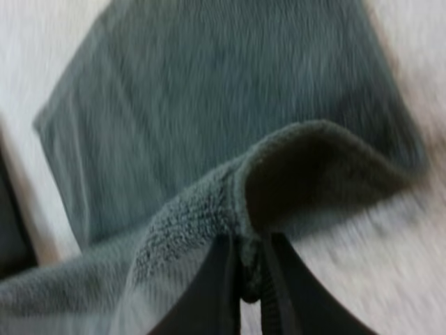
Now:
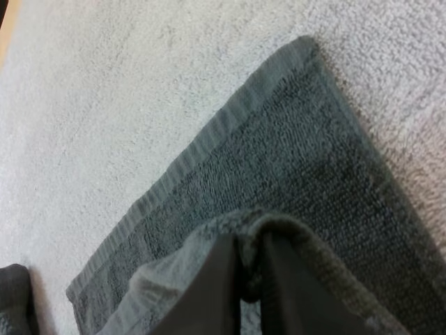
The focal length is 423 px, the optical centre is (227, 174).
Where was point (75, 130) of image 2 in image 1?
out of view
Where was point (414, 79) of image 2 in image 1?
out of view
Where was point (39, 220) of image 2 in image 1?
[4, 66]
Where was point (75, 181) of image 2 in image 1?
[39, 17]
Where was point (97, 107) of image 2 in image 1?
out of view
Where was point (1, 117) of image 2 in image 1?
out of view
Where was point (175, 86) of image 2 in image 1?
out of view
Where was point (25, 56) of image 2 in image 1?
out of view
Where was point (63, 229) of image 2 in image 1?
[29, 69]
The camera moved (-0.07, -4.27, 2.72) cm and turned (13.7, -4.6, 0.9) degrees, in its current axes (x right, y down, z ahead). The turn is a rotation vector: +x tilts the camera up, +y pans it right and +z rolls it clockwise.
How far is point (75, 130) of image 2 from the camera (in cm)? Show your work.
Match in image 1: out of view, so can't triangulate
Depth ≈ 33.4 cm
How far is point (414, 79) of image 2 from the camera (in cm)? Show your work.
Match in image 1: out of view, so can't triangulate
Depth ≈ 14.2 cm
